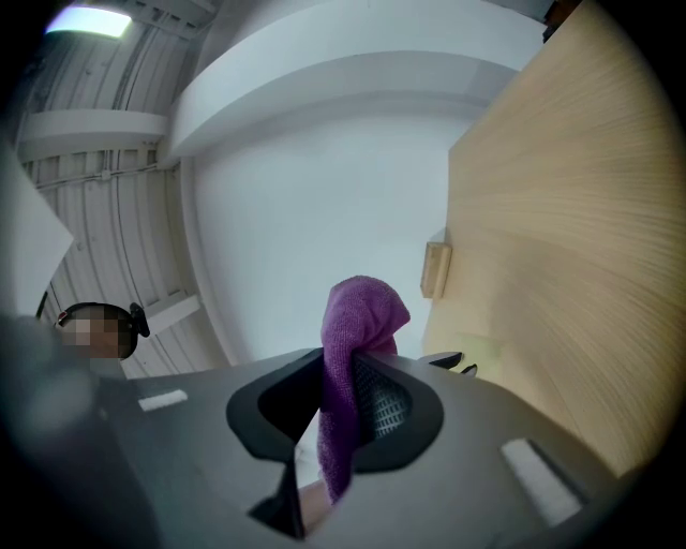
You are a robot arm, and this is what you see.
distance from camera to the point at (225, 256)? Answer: 41.2 in
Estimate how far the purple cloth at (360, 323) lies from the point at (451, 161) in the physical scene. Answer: 29.0 in
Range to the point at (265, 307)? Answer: 42.5 in
